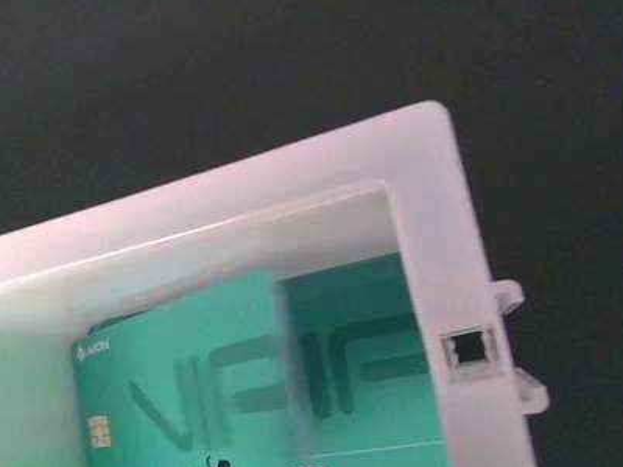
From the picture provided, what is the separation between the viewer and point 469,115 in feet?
0.544

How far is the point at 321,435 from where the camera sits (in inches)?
5.42

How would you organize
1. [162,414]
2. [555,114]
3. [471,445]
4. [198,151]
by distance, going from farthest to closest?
[198,151]
[555,114]
[162,414]
[471,445]

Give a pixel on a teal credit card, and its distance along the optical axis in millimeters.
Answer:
[201,396], 130 millimeters

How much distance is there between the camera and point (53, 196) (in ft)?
0.636

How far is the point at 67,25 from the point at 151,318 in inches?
4.72

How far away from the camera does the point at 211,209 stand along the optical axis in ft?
0.306

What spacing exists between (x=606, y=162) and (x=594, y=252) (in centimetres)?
2.2

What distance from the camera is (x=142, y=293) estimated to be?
13.0 cm

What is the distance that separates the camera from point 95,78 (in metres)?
0.197

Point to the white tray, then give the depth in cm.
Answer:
(139, 224), 9.6 cm

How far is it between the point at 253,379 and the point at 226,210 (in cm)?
4.6

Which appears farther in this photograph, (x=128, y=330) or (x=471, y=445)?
(x=128, y=330)

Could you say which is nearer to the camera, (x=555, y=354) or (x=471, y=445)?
(x=471, y=445)

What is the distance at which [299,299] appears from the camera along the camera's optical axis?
0.142m

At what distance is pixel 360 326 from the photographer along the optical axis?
0.454 feet

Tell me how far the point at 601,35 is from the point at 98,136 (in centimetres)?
14.3

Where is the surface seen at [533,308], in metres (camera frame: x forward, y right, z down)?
(0.154, 0.054, 0.019)

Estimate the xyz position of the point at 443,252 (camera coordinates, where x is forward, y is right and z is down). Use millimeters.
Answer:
(86, 18, 3)
